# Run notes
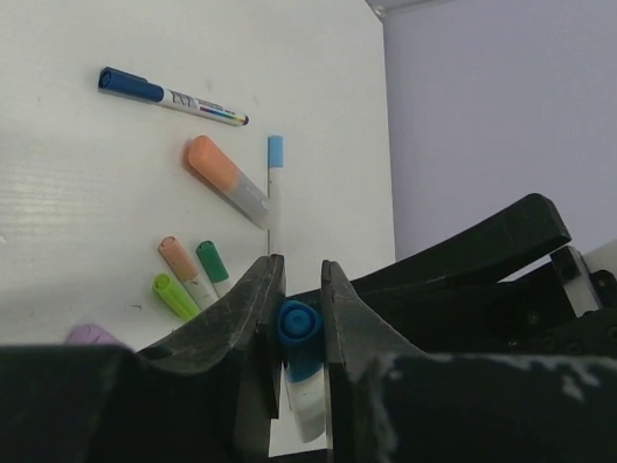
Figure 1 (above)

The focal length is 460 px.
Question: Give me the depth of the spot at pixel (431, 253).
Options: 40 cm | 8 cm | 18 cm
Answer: 18 cm

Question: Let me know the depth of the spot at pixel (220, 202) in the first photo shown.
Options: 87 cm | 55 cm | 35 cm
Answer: 35 cm

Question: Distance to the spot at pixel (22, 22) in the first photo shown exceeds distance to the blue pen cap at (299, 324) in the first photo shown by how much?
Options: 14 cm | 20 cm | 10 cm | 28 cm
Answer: 10 cm

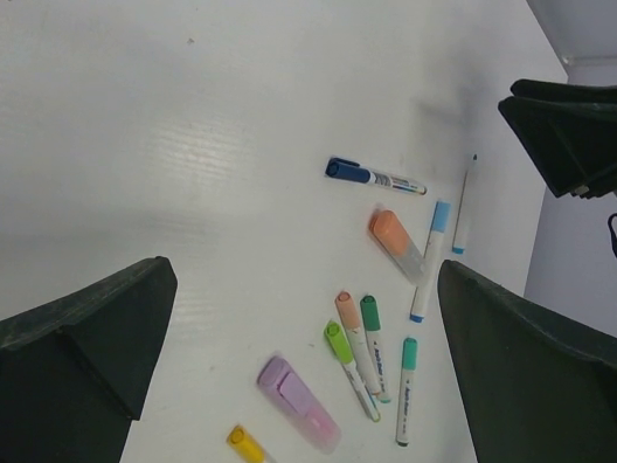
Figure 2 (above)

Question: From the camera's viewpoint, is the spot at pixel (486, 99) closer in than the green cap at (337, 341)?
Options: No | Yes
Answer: No

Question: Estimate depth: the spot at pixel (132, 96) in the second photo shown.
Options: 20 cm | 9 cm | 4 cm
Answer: 20 cm

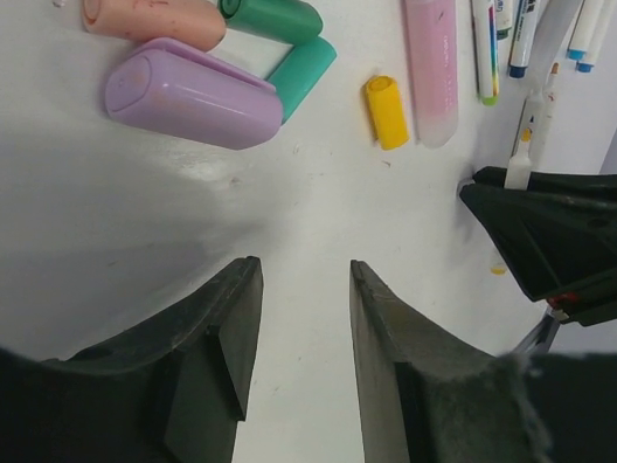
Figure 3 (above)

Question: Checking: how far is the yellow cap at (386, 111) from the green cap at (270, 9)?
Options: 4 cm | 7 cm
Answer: 7 cm

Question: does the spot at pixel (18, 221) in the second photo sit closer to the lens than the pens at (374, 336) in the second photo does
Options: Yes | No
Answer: Yes

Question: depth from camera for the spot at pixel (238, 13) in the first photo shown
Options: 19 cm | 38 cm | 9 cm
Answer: 38 cm

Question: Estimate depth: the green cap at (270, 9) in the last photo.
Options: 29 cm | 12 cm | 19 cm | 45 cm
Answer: 12 cm

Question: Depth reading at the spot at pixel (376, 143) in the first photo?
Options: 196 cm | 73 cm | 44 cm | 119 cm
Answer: 73 cm

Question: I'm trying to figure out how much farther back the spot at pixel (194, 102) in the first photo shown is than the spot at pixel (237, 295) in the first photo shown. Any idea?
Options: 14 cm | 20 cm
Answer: 20 cm

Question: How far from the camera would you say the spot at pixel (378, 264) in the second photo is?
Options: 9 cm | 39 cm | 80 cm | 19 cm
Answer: 39 cm

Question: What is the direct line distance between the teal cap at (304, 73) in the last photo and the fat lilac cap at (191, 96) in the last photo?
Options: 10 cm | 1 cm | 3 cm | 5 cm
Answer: 5 cm

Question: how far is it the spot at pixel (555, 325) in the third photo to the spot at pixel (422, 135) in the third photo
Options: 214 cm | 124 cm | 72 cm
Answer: 72 cm

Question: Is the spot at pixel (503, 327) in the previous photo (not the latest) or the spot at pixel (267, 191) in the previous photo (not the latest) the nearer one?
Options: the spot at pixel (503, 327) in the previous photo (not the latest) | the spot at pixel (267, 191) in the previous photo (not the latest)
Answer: the spot at pixel (503, 327) in the previous photo (not the latest)

